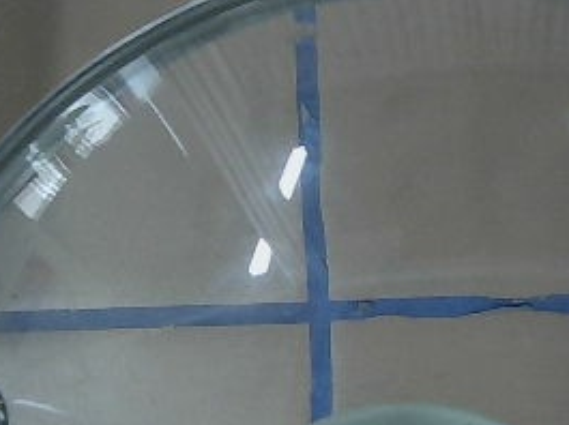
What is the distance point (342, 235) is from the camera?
45.2 centimetres

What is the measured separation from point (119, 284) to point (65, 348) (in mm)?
34

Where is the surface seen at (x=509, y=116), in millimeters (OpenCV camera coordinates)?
(100, -42, 438)

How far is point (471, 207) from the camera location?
448 millimetres

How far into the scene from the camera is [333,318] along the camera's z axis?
18.13 inches

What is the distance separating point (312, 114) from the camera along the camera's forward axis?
17.21 inches

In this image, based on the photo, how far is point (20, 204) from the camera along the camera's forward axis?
0.22 m

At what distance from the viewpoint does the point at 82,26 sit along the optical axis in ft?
1.52

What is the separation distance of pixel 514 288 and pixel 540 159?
6.0cm

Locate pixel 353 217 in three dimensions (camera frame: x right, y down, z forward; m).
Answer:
(0.031, 0.002, 0.450)

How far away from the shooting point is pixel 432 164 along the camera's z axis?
44.5cm

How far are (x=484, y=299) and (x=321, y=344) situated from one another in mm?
78

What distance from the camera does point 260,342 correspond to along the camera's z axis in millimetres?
454

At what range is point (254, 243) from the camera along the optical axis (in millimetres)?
439

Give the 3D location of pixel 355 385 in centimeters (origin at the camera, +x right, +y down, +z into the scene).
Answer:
(3.3, 8.1, 46.1)
